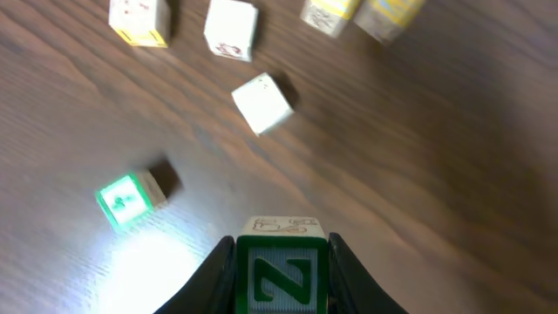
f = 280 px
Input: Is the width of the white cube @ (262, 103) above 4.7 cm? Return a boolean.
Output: False
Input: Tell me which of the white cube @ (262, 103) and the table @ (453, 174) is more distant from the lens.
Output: The table
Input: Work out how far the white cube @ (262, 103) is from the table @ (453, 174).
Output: 171 mm
